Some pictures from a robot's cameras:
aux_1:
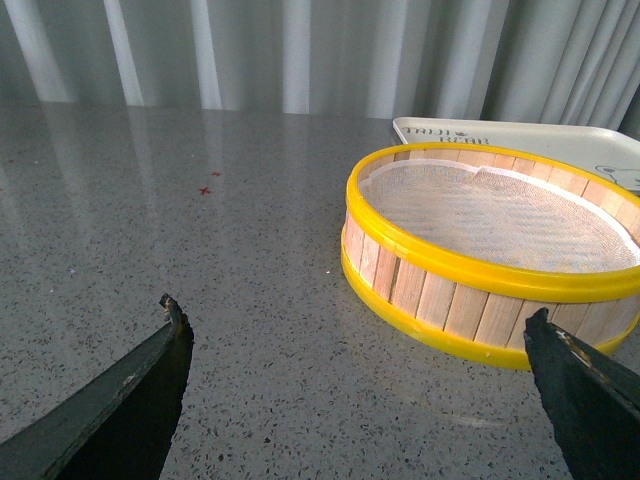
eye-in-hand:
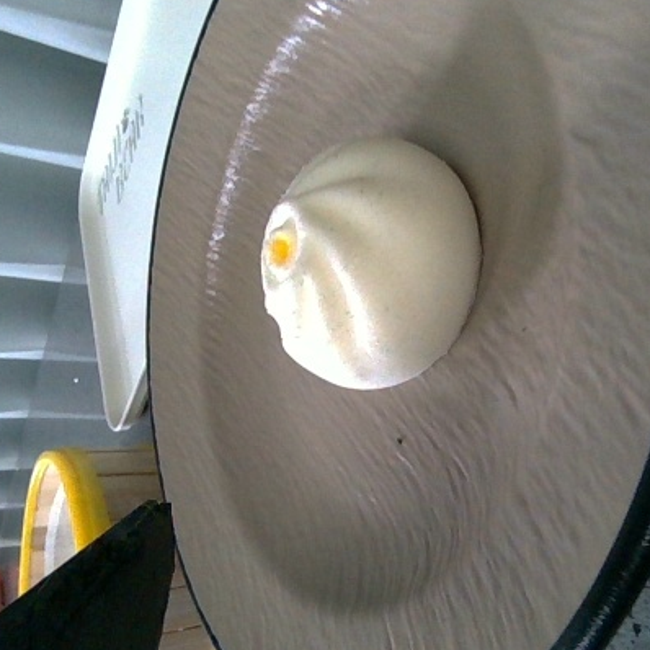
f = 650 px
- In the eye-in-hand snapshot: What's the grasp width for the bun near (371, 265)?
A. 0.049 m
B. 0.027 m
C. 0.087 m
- A
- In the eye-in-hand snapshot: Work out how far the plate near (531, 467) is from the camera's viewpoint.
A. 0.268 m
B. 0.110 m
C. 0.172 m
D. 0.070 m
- B
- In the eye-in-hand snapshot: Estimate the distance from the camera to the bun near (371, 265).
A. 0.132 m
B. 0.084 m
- A
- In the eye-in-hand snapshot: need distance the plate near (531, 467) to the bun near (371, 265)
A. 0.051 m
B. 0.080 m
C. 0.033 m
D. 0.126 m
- A
